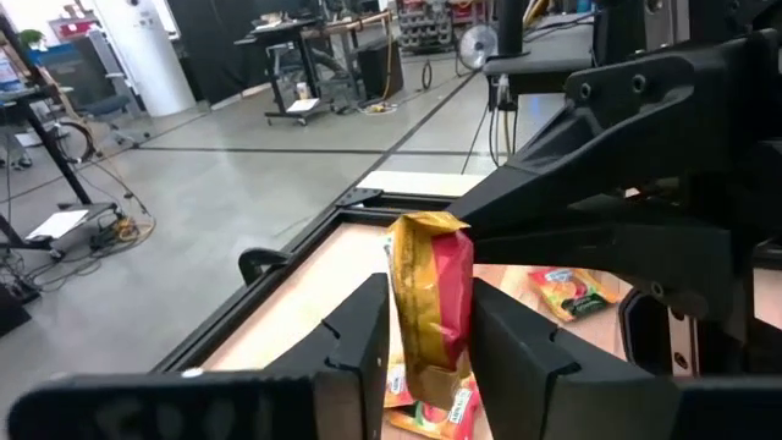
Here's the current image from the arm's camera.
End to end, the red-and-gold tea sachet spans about five centimetres.
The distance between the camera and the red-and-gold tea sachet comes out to nine centimetres.
